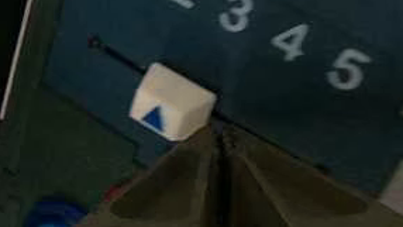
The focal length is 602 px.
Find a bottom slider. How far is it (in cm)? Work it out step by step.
Pixel: (171, 100)
Edges: (156, 133), (187, 78)
Span in pixels = √((187 − 156)² + (133 − 78)²) = 63 px
Real span ≈ 1.6 cm
Depth = focal length × real span / span in pixels = 602 × 1.6 / 63 = 15.3 cm
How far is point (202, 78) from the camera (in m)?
0.16
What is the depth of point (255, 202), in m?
0.10
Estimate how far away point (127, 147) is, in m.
0.17
